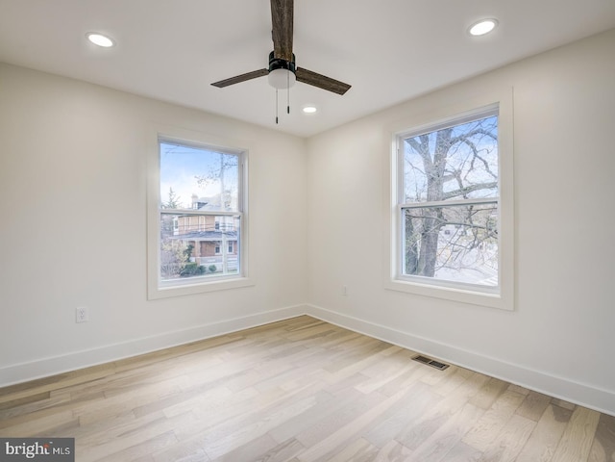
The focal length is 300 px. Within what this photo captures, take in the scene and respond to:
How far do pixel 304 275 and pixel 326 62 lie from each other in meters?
2.83

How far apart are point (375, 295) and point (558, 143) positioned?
218 centimetres

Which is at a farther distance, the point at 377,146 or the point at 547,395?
the point at 377,146

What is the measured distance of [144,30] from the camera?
2.04 meters

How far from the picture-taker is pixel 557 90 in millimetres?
2258

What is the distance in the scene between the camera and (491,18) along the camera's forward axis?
6.36 ft

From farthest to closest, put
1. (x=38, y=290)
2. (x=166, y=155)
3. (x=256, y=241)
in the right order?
(x=256, y=241)
(x=166, y=155)
(x=38, y=290)

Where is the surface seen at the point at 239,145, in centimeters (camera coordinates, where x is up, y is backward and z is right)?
(105, -375, -83)

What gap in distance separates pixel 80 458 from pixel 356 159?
349 centimetres

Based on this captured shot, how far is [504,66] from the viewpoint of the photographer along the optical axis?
2500 millimetres

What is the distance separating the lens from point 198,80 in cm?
273

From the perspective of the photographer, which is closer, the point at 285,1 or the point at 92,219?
the point at 285,1

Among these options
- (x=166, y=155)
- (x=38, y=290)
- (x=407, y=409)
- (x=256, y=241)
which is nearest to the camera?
(x=407, y=409)

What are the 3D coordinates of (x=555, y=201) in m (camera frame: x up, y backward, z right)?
(0.22, -2.26, 1.84)

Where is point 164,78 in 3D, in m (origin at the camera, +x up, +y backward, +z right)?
(1.35, -2.69, -1.26)

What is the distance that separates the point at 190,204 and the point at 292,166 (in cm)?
151

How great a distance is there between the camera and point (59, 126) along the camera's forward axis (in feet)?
8.66

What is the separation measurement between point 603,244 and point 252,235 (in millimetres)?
3276

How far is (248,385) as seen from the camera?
7.93 ft

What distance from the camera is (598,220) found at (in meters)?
2.09

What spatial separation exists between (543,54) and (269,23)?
2.07 m

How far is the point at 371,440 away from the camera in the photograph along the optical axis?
71.0 inches
